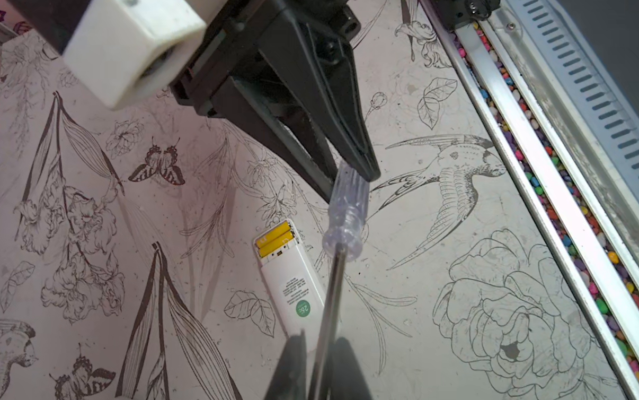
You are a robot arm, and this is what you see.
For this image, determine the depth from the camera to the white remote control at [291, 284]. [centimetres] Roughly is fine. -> about 40cm
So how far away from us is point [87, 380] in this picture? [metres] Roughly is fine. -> about 0.45m
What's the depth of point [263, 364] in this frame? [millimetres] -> about 408mm
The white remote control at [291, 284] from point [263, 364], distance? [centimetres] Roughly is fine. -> about 9cm
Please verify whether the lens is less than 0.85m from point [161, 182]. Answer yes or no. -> yes
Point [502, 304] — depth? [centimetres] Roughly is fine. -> about 36cm
